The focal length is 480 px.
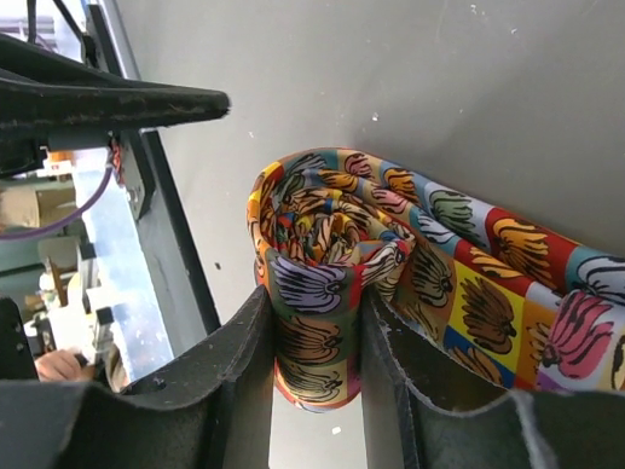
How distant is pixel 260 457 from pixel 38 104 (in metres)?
0.08

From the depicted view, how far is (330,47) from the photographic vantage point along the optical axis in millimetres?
153

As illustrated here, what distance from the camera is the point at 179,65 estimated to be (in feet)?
0.94

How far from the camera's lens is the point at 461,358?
0.364ft

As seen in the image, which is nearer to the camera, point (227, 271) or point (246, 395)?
point (246, 395)

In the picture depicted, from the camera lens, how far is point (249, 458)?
8.1 cm

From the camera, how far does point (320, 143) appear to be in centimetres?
17.1

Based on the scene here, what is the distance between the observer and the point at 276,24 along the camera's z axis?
0.590 feet

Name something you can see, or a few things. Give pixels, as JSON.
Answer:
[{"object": "tie", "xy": [345, 252]}]

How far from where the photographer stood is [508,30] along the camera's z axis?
0.10 metres

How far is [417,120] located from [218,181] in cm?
16.7

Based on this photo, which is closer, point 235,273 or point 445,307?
point 445,307

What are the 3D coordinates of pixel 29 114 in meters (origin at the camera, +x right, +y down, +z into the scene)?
(-0.052, -0.022, 0.088)

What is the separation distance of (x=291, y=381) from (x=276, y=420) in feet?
0.53

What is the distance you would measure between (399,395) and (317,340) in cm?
5.5

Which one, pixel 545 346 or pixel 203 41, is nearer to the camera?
pixel 545 346

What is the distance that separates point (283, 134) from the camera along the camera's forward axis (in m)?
0.19

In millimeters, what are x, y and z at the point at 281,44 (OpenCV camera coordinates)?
(-12, -72, 179)
